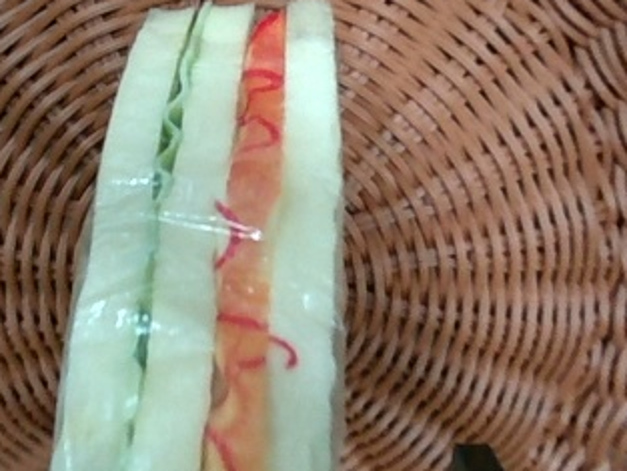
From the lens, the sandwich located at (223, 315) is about 14.1 centimetres away.
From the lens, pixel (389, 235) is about 21.9 centimetres away.
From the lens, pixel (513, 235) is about 21.8 centimetres away.
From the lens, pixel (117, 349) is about 13.9 centimetres away.
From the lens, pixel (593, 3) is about 19.2 centimetres away.
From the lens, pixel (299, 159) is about 15.8 centimetres away.
